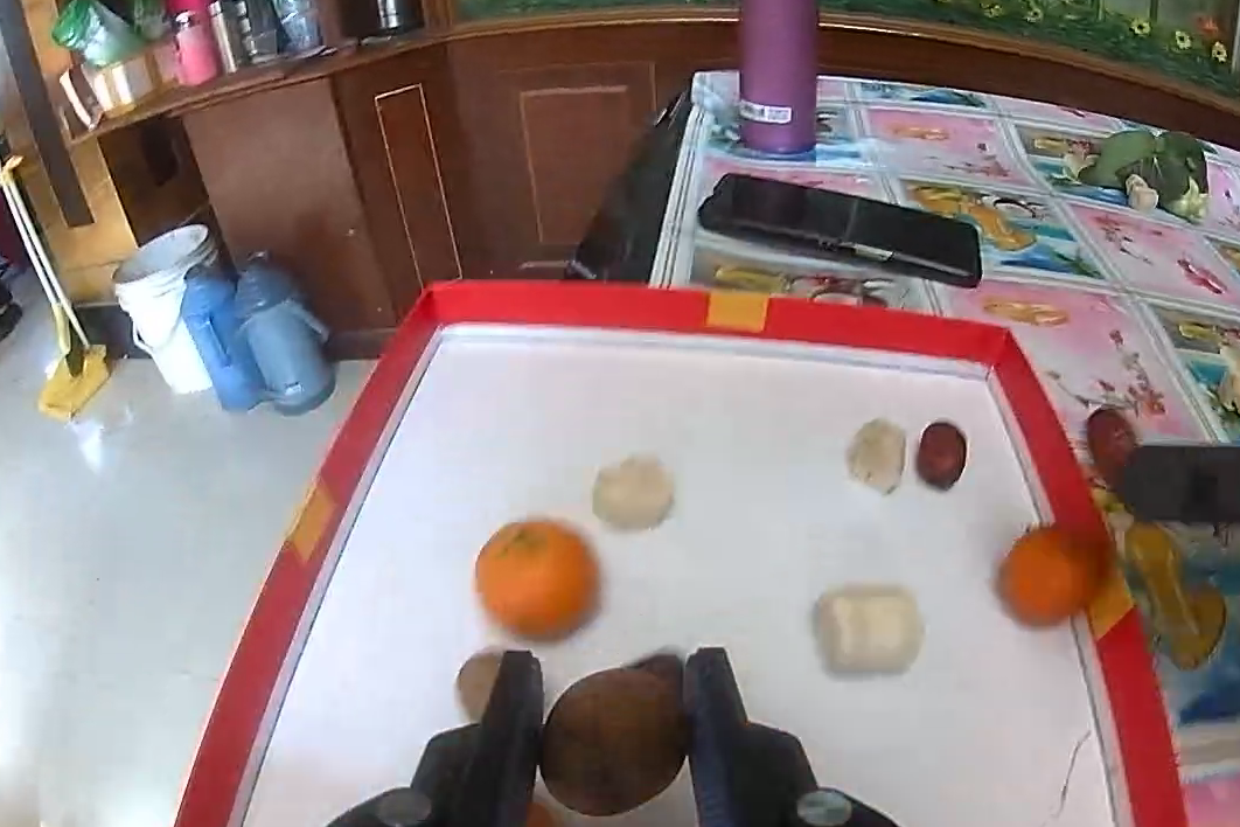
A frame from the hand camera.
Relative to the camera, the orange at column 538, row 575 sits at a depth of 0.193 m.
The distance from the camera to the black phone comes out to 0.399 m.
Measured across, the orange at column 538, row 575 comes to 0.034 m.
